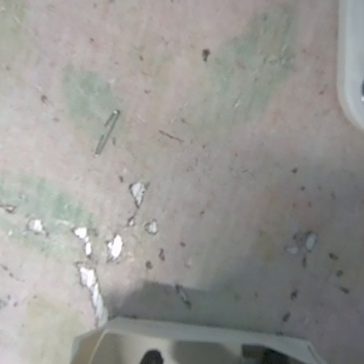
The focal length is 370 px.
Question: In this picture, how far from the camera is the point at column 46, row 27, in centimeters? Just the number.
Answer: 9.4

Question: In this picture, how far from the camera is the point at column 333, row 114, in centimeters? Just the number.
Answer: 8.8

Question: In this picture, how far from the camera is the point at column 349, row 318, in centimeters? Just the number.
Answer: 9.8

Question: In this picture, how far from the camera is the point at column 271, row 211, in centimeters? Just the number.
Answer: 9.5

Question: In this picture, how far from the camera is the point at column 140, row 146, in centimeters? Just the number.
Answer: 9.7

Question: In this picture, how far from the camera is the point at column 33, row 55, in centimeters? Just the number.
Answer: 9.6

